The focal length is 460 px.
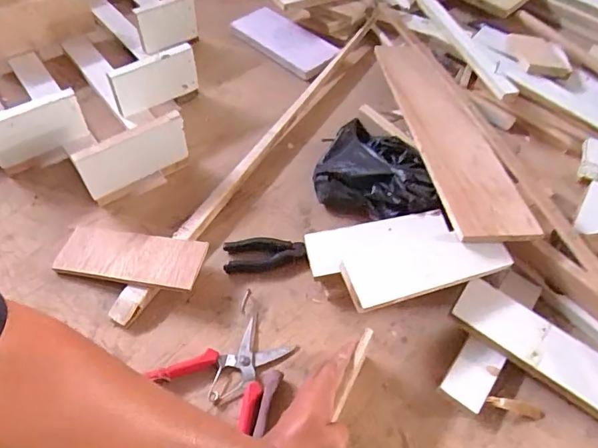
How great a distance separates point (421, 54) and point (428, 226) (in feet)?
1.357

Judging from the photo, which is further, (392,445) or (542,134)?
(542,134)

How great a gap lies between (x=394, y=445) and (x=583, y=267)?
0.325m

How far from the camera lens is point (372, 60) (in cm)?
86.6

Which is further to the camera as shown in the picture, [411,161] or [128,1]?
[128,1]

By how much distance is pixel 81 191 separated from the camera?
682 millimetres

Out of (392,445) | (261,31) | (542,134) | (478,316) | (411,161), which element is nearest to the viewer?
(392,445)

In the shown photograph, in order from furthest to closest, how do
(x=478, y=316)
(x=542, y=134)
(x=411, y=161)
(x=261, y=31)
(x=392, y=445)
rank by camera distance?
1. (x=261, y=31)
2. (x=542, y=134)
3. (x=411, y=161)
4. (x=478, y=316)
5. (x=392, y=445)

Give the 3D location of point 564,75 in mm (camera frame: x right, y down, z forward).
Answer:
(476, -266, 827)

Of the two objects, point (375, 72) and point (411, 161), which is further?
point (375, 72)

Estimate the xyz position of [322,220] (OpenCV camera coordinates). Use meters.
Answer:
(0.034, -0.005, 0.667)

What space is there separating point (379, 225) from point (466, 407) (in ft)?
0.776

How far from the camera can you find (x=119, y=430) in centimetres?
31.3

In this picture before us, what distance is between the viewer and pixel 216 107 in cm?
80.5

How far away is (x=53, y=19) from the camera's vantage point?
2.660 feet

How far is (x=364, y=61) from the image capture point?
0.871 meters

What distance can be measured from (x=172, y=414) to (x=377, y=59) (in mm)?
713

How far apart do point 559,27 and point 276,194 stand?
0.691m

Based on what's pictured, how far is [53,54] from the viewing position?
82.5 cm

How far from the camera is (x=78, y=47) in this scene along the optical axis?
32.57 inches

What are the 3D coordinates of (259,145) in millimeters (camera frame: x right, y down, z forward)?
(-62, -122, 722)

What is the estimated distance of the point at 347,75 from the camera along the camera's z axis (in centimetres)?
85.5

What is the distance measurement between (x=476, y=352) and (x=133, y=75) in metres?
0.620
